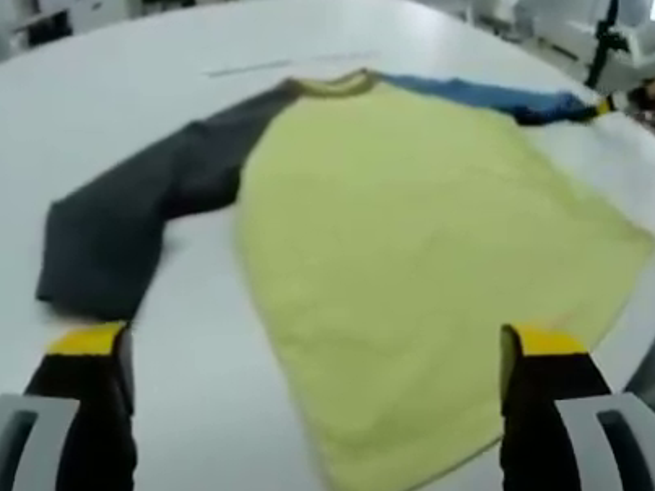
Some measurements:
distance from camera to the point at [475, 39] (cm): 67.4
distance from camera to the point at [335, 456] (cm): 15.7
distance from camera to the point at [353, 83] (cm): 42.2
distance from camera to the point at [257, 296] (cm): 22.1
distance from camera to the point at [413, 36] (cm): 63.7
distance from camera to the point at [176, 433] (cm): 15.8
the point at [190, 122] distance from lens (cm): 35.2
distance from the point at [257, 296] to the point at [353, 83] (cm): 32.8
